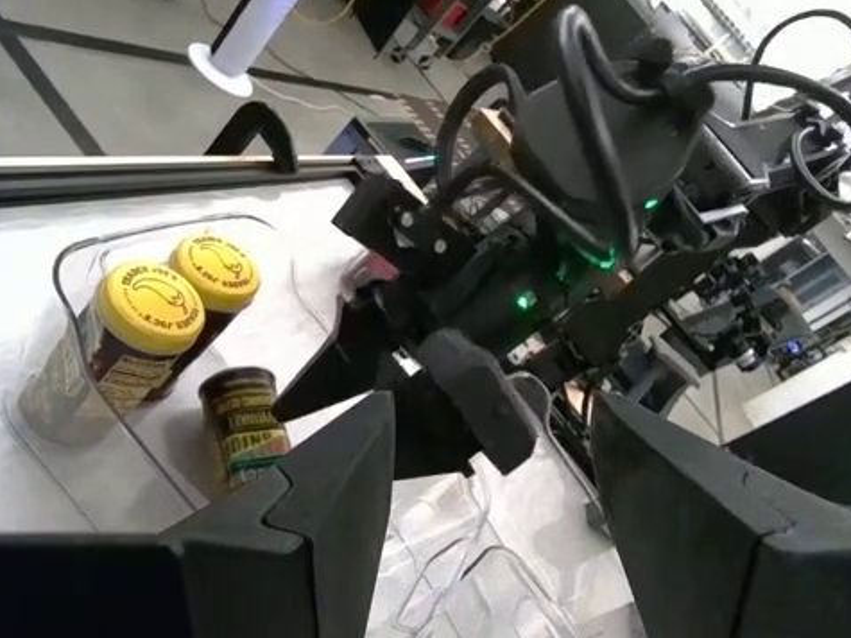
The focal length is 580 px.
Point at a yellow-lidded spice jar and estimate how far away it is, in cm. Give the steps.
Position in the image: (142, 318)
Edges: (79, 331), (153, 387)
Span in pixels = √((153 − 79)² + (387 − 331)²) = 93 px
Physical span ≈ 4.5 cm
Depth = focal length × physical span / span in pixels = 580 × 4.5 / 93 = 28.1 cm
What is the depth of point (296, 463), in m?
0.075
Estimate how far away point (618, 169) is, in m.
0.212
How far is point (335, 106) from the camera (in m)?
3.093
